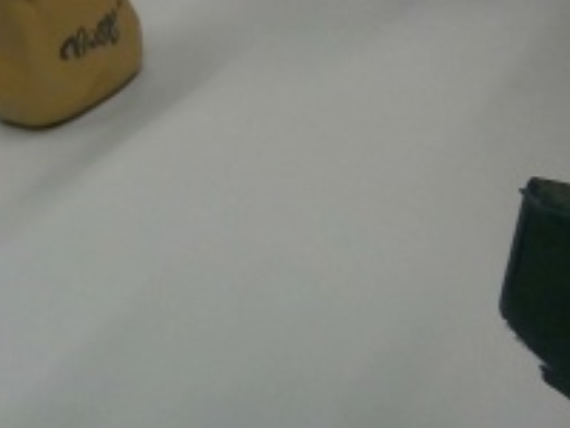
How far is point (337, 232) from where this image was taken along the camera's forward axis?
21.1 cm

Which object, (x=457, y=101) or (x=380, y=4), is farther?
(x=380, y=4)

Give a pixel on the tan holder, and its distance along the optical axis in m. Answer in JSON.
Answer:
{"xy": [38, 9], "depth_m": 0.234}

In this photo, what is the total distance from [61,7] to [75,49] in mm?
18

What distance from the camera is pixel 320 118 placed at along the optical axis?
0.263m

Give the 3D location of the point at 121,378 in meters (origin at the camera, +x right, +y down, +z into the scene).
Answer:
(-0.046, 0.046, 0.169)

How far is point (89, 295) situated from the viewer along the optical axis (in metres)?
0.192

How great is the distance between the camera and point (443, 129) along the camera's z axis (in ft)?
0.827

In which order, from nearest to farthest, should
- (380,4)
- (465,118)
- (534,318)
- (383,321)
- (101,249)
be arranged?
(534,318), (383,321), (101,249), (465,118), (380,4)

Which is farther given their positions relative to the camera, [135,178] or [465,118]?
[465,118]

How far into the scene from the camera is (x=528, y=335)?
96mm

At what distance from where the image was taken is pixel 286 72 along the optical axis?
0.960 ft

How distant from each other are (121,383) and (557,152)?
0.571ft

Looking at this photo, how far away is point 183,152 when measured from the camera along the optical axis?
0.249 meters

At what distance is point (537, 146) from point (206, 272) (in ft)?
0.434

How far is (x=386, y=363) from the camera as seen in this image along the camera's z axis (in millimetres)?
171

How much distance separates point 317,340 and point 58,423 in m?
0.075

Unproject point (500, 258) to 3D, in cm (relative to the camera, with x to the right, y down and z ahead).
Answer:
(6.5, 1.4, 20.0)
